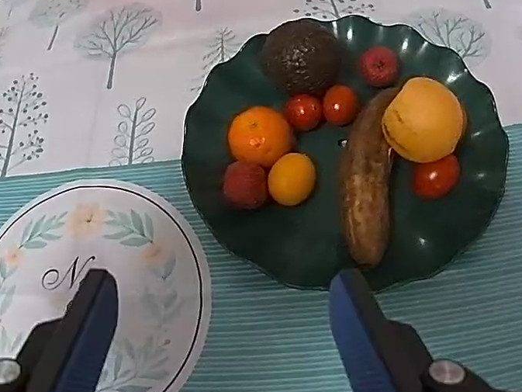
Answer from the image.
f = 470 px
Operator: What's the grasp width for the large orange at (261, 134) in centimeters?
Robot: About 4.6cm
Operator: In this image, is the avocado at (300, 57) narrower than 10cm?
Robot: Yes
